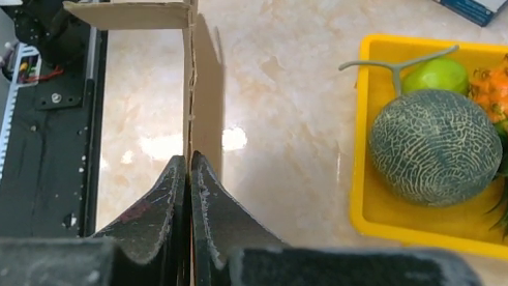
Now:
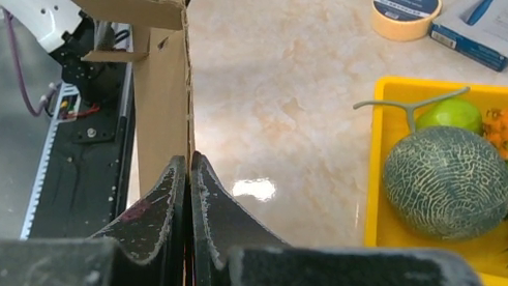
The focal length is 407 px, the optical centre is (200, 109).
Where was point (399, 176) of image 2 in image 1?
[388, 144]
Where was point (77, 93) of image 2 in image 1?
[37, 54]
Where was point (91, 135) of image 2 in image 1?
[56, 100]
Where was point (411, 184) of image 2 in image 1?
[400, 153]
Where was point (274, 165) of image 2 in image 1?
[254, 129]
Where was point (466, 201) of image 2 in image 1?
[456, 169]
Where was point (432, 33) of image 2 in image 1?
out of view
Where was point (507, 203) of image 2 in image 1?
[495, 169]
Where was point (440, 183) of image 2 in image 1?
[431, 152]
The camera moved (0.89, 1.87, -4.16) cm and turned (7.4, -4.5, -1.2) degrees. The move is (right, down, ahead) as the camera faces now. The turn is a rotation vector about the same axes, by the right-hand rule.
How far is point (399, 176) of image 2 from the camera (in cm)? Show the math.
In image 1: (388, 144)
Lens distortion: small
Without the rotation = (388, 144) rotated by (-7.4, 4.5, 1.2) degrees = (431, 205)
Disparity in x = 431 - 399 = 32 px
Pixels from centre = 431 - 200 = 231 px
Depth = (focal length * move right - pixels from centre * move ahead) / disparity = (407 * 0.89 - 231 * (-4.16)) / 32 = (362.23 - (-960.96)) / 32 = 1323.19 / 32 = 41.3 cm
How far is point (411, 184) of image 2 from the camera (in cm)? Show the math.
In image 1: (400, 153)
Lens distortion: small
Without the rotation = (400, 153) rotated by (-7.4, 4.5, 1.2) degrees = (445, 215)
Disparity in x = 445 - 411 = 34 px
Pixels from centre = 445 - 200 = 245 px
Depth = (focal length * move right - pixels from centre * move ahead) / disparity = (407 * 0.89 - 245 * (-4.16)) / 34 = (362.23 - (-1019.2)) / 34 = 1381.43 / 34 = 40.6 cm
